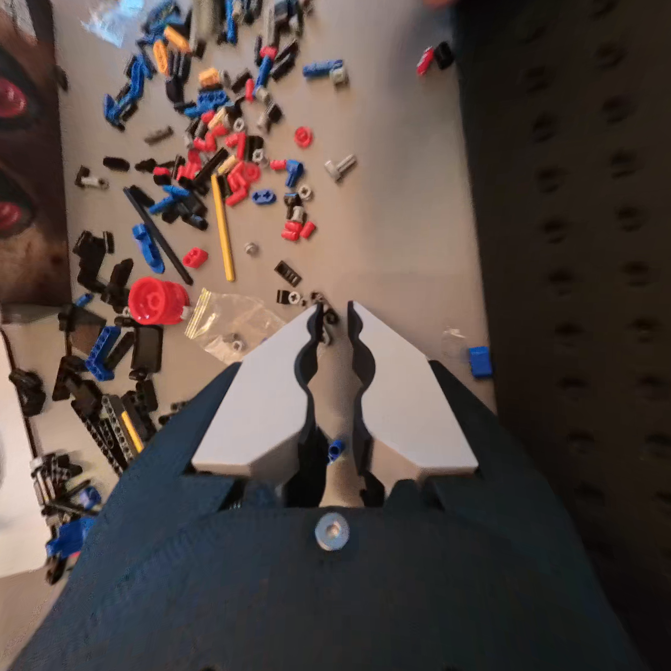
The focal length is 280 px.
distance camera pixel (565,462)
11.6 cm
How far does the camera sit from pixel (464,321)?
14.4 cm
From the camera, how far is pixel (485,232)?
13.2 cm
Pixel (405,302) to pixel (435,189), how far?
6.1 cm
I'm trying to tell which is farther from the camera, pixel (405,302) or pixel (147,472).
pixel (405,302)
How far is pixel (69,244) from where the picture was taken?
23.2 cm
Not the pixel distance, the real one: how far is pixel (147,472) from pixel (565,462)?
14.8 cm
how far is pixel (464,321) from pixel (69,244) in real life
30.6 cm
